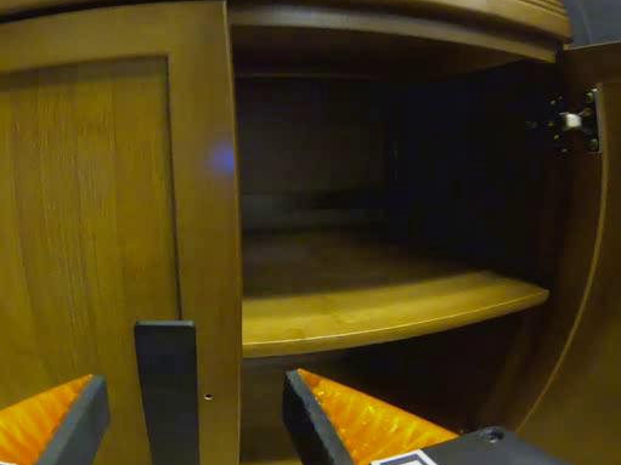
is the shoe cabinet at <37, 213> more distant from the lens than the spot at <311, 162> no
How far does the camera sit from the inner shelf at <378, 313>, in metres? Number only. 0.284
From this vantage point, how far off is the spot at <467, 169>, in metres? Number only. 0.429
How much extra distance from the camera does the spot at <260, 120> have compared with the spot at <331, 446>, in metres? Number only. 0.447
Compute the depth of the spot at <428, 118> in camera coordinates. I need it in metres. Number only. 0.500
